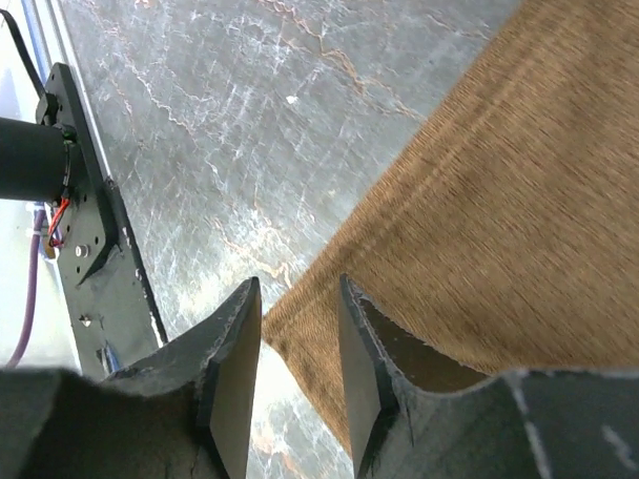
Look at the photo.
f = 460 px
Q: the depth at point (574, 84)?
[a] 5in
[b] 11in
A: [a] 5in
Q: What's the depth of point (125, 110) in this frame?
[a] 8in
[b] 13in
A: [b] 13in
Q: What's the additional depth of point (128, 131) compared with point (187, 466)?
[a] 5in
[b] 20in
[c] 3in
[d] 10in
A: [d] 10in
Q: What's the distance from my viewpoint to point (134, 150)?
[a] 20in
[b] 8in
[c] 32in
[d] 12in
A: [d] 12in
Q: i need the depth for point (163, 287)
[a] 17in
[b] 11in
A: [b] 11in
